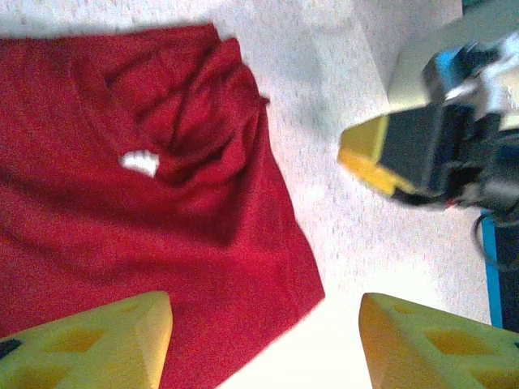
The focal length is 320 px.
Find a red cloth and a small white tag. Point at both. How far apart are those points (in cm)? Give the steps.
Red cloth: pixel (98, 232), depth ~ 22.9 cm
Small white tag: pixel (141, 161), depth ~ 22.9 cm
Gap across the image ~ 6.1 cm
Depth gap = 22.9 - 22.9 = 0.0 cm
Total distance = sqrt(gap across the image**2 + depth gap**2) = sqrt(6.1**2 + 0.0**2) = 6.1 cm
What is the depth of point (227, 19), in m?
0.313
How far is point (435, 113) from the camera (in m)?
0.207
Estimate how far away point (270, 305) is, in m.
0.303
